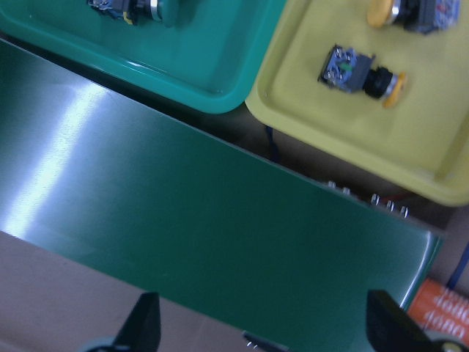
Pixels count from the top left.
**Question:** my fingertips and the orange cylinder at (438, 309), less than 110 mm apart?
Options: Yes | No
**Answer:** No

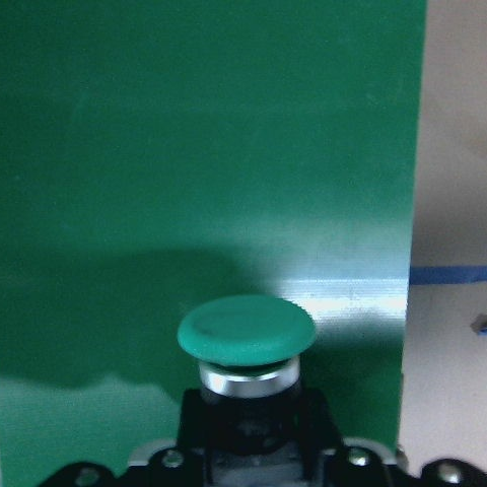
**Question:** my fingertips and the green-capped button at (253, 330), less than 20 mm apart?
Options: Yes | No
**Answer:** No

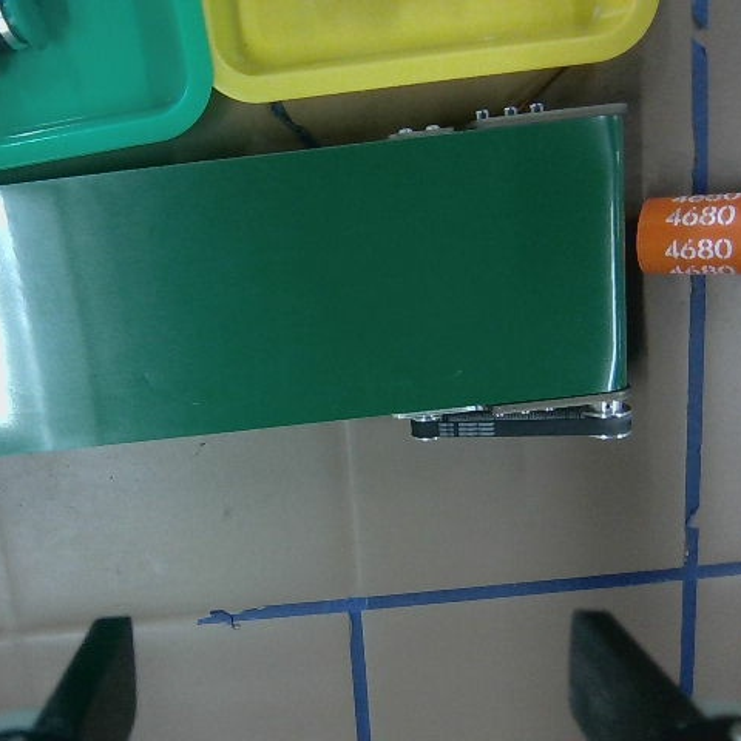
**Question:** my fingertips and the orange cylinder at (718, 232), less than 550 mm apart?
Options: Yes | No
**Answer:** Yes

